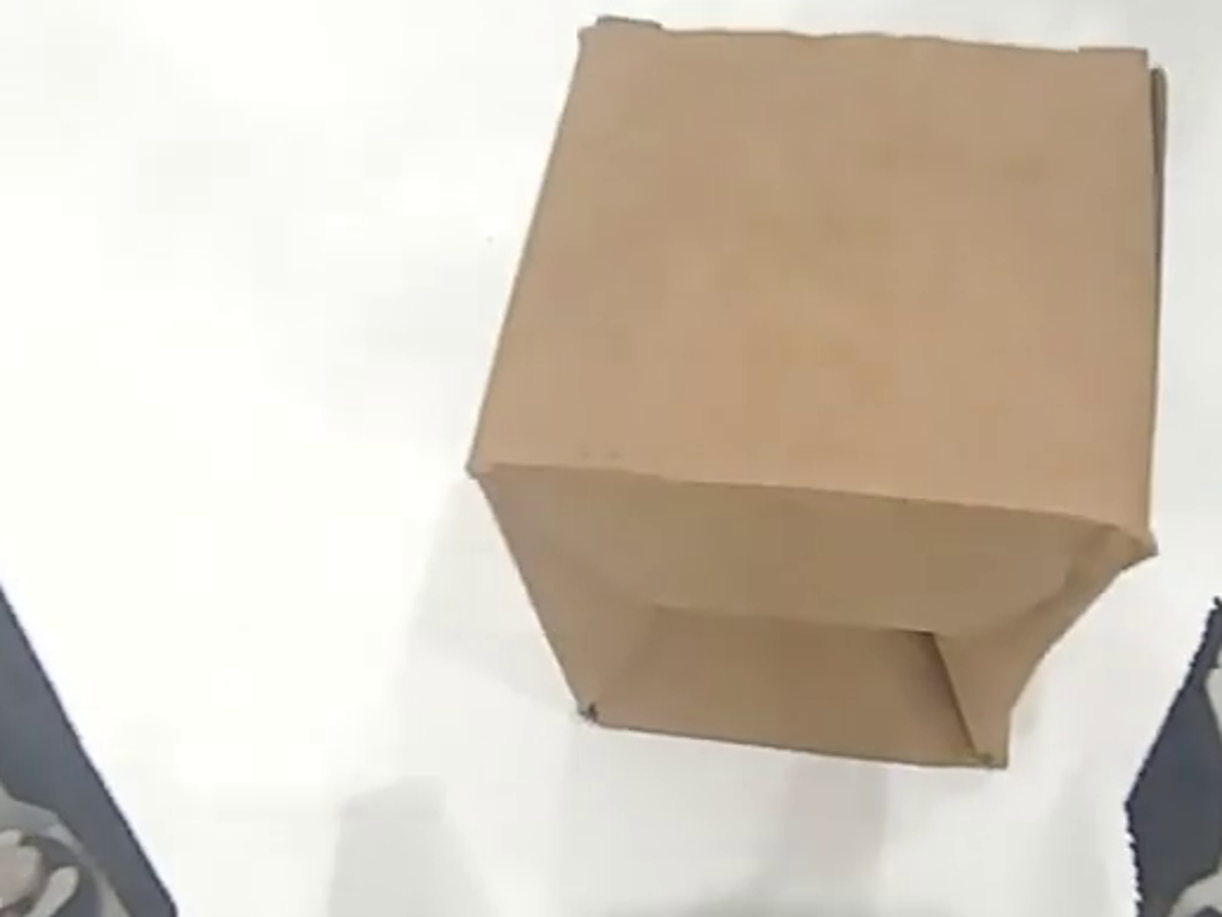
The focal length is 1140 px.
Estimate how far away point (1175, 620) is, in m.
0.205
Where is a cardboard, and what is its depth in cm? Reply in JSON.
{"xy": [814, 447], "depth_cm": 12.7}
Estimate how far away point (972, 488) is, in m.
0.123
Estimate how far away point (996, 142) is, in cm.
14.6
